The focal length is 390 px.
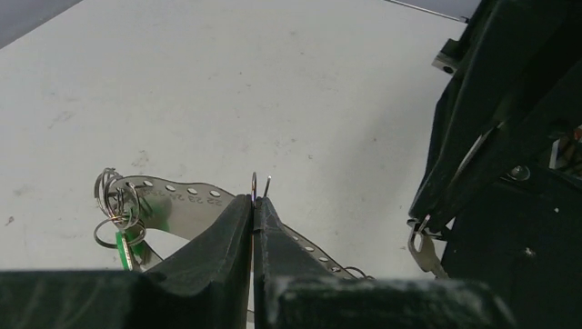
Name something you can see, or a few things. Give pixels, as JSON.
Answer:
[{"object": "keyring", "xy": [254, 184]}]

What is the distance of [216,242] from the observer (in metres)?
0.096

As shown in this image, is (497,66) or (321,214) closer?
(497,66)

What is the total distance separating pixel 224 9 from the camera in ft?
2.243

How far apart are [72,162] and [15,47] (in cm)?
28.3

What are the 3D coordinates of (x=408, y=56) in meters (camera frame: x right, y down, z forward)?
(0.183, -0.169, 0.625)

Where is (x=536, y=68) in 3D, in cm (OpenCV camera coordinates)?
(10.5, -4.1, 17.3)

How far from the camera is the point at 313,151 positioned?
493 millimetres

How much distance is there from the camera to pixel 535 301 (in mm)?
388

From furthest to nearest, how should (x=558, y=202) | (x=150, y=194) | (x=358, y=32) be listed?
(x=358, y=32) → (x=558, y=202) → (x=150, y=194)

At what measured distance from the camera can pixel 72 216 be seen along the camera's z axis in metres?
0.416

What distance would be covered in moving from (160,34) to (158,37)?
11 mm

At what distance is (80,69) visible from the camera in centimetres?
56.7

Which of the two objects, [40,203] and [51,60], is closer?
[40,203]

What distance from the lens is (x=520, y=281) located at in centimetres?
40.0

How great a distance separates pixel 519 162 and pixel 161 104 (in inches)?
17.87

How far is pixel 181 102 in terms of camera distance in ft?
1.753

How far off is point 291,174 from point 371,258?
0.133m
